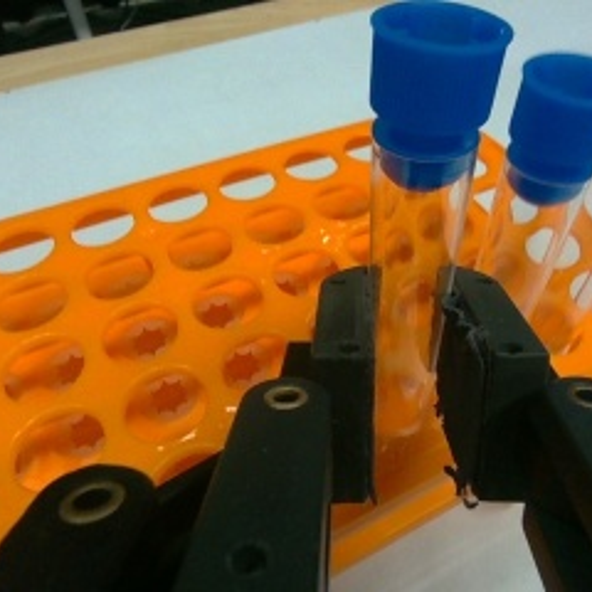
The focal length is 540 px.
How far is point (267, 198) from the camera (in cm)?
16.7
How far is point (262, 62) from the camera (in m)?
0.329
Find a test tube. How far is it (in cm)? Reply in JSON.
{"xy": [575, 92], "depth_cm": 7.7}
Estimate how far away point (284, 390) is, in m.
0.073
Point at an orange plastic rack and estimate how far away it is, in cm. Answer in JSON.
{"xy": [60, 339], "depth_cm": 13.1}
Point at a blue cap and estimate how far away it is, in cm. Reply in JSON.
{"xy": [455, 35], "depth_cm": 5.8}
